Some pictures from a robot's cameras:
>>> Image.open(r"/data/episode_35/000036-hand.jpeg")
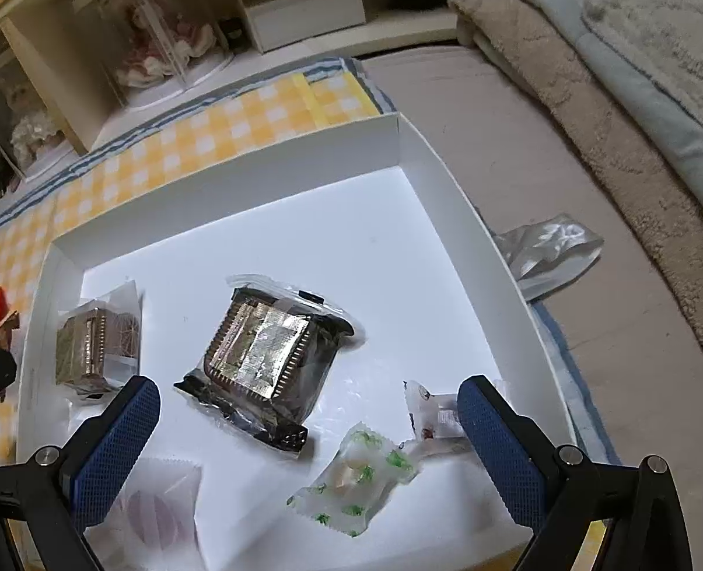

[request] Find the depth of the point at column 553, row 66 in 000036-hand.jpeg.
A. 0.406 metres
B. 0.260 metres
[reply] B. 0.260 metres
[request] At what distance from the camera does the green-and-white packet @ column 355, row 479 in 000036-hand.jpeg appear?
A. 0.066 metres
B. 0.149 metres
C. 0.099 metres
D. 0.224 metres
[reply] B. 0.149 metres
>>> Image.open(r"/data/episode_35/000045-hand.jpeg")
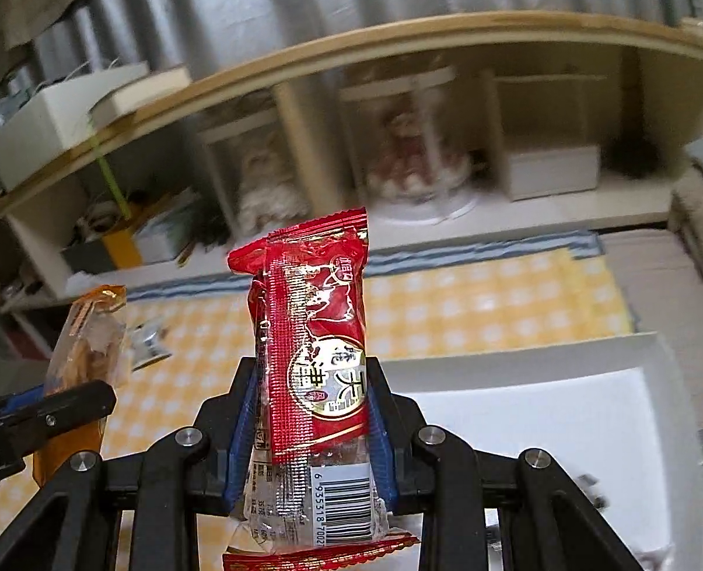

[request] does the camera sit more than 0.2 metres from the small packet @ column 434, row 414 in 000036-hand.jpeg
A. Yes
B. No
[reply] B. No
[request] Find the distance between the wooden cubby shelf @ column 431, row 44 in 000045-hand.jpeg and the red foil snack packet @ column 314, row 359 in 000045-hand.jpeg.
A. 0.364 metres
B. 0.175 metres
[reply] A. 0.364 metres
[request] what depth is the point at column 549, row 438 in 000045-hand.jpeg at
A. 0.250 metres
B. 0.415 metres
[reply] A. 0.250 metres
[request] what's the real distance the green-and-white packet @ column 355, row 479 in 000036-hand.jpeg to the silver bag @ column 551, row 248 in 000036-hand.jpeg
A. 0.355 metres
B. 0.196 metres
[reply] B. 0.196 metres
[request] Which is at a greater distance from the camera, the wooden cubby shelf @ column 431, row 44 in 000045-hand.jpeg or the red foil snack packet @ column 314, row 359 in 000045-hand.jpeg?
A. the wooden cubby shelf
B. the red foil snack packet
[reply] A. the wooden cubby shelf
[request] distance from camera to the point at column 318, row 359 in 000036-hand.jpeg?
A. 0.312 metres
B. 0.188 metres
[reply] B. 0.188 metres
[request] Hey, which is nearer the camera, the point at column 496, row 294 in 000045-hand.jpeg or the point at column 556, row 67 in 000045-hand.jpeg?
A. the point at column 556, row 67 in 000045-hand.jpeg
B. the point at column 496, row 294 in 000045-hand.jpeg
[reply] B. the point at column 496, row 294 in 000045-hand.jpeg
